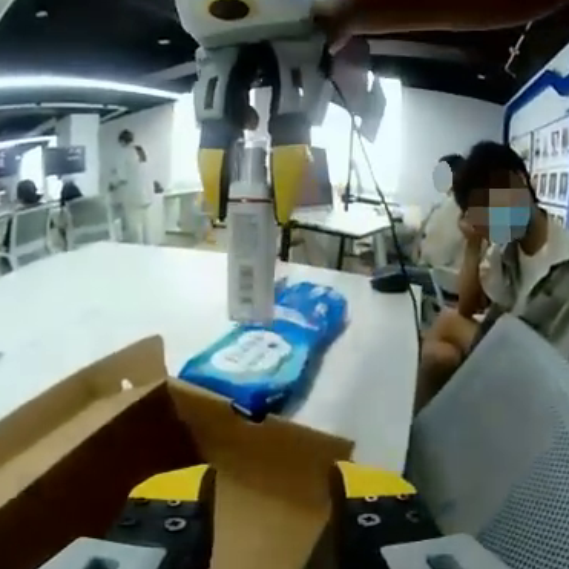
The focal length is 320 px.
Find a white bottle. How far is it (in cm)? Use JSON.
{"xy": [253, 230], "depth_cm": 19.7}
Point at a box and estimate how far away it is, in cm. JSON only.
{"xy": [45, 479], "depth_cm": 14.6}
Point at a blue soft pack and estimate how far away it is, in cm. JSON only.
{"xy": [259, 365], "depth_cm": 35.9}
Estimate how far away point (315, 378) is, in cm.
40.5
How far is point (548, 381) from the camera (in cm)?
18.2
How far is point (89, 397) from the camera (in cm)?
32.2
